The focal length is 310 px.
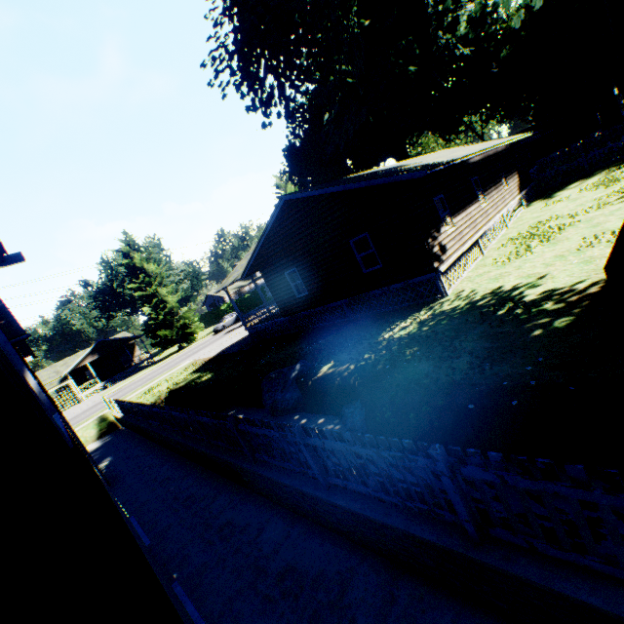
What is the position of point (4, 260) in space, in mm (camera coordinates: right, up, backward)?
(-4814, 801, -4883)

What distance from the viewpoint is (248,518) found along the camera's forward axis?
720 cm

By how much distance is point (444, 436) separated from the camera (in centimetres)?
623

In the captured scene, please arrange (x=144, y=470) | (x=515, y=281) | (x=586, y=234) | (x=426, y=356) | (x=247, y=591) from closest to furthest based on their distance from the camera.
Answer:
(x=247, y=591)
(x=426, y=356)
(x=515, y=281)
(x=586, y=234)
(x=144, y=470)

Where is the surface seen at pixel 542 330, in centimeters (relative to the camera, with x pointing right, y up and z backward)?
(508, -40, -687)

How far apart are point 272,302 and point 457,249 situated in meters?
37.8

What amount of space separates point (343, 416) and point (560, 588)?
640 cm

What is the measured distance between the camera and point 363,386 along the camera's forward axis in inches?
330

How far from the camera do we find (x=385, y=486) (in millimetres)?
4289

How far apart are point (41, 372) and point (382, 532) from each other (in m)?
60.1

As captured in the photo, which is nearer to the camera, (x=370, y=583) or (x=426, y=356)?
(x=370, y=583)

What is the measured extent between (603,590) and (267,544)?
539 cm

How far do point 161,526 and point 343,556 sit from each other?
19.6 feet

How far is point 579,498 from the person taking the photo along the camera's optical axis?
8.21ft

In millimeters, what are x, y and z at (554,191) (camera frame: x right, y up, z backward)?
(17643, 8768, -22719)

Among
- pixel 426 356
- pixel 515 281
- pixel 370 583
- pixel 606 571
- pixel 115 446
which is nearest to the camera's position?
pixel 606 571

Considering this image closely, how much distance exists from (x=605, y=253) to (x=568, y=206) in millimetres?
9760

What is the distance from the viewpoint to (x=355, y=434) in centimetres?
421

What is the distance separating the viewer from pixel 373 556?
4992mm

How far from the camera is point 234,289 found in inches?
2648

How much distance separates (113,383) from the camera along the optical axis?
4747 cm

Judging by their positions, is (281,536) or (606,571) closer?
(606,571)
